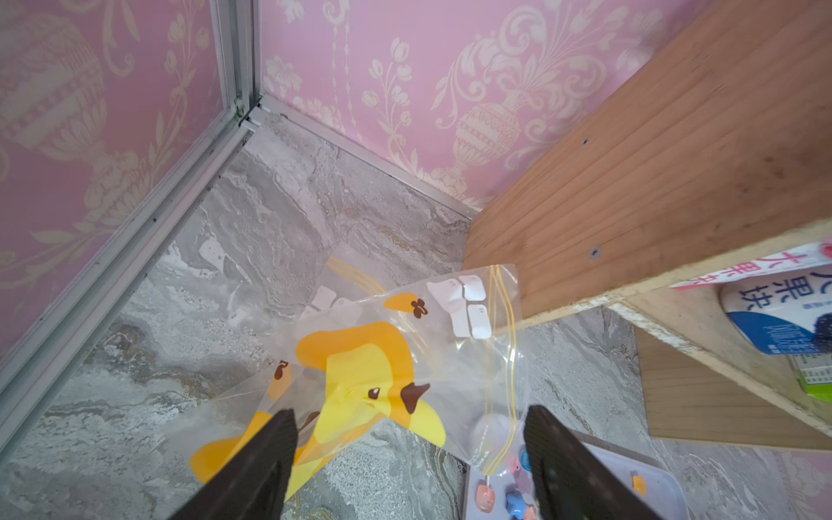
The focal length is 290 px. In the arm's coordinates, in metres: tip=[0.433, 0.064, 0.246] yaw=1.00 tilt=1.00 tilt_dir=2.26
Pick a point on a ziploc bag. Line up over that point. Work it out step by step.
Ziploc bag: pixel (374, 378)
Spot straight below the gripper: (354, 417)
Offset right in the image ≈ 0.008 m
Offset up in the image ≈ 0.018 m
Image right, in the arm's axes = (cos(yaw), sin(yaw)) = (cos(1.00), sin(1.00)) = (0.540, 0.841)
Image up, in the arm's axes = (-sin(yaw), cos(yaw)) = (-0.841, 0.540)
Move = offset right · image right + offset up · image up = 0.008 · (0.540, 0.841) + 0.018 · (-0.841, 0.540) = (-0.011, 0.016) m
New position = tip + move = (0.433, 0.064) + (-0.011, 0.016) = (0.422, 0.080) m
Length of the move = √((-0.011)² + 0.016²) = 0.019 m
Lined up before moving (within 0.02 m)? 0.019 < 0.02, so yes
